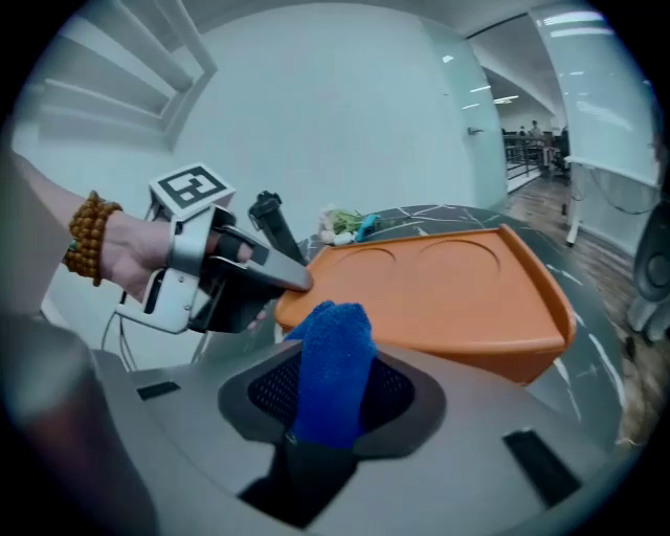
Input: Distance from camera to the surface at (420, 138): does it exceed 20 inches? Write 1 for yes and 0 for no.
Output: 1
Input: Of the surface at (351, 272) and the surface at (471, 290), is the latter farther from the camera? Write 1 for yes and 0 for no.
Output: 0
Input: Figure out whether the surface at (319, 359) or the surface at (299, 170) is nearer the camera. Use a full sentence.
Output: In this photo, of the surface at (299, 170) and the surface at (319, 359), the one closer to the camera is the surface at (319, 359).
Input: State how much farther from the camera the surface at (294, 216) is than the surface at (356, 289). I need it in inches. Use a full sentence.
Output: Relative to the camera, the surface at (294, 216) is deeper than the surface at (356, 289) by 35.5 inches.
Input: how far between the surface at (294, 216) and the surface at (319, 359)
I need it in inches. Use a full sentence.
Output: In the real scene, the surface at (294, 216) and the surface at (319, 359) are separated by 43.1 inches, point to point.
